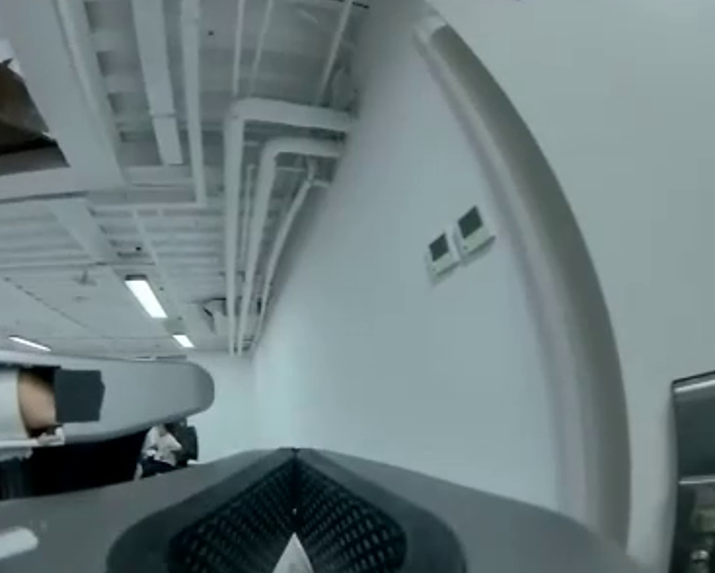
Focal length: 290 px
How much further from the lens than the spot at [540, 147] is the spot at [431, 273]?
35.3 centimeters
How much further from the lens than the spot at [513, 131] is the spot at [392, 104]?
36.8 centimeters
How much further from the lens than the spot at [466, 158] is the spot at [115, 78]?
24.8 centimeters
